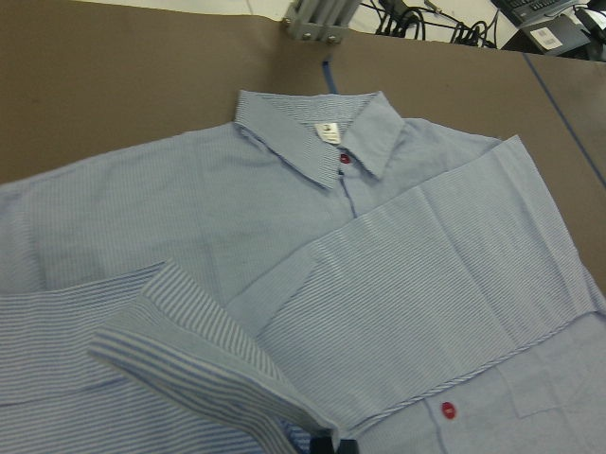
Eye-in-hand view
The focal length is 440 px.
between the surface at x=5, y=72 and the surface at x=560, y=266 which is further from camera
surface at x=560, y=266

Next, the distance between the surface at x=427, y=57 and the surface at x=560, y=266. Give it in m. Number only.
0.309

What is the distance between the camera and the surface at x=237, y=97 (m)? Number only.
0.413

What's the z-distance of the surface at x=73, y=90 from the camera (m)? Number only.
0.347

closer one? the surface at x=444, y=369 / the surface at x=427, y=57
surface at x=444, y=369

How far does the camera sit from the surface at x=501, y=305 (m)? Number only.
0.421

What distance separates the surface at x=73, y=90 from the surface at x=501, y=305 (m)? Number only.
0.420

